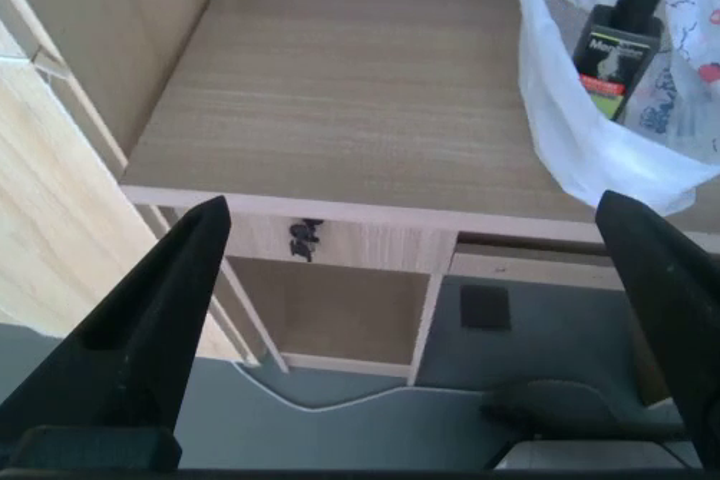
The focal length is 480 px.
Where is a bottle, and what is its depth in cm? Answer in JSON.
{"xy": [617, 48], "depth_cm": 41.9}
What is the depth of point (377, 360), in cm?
97.7
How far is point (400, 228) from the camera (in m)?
0.484
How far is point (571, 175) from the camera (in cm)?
40.2
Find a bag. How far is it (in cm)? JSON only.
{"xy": [649, 155], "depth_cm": 34.9}
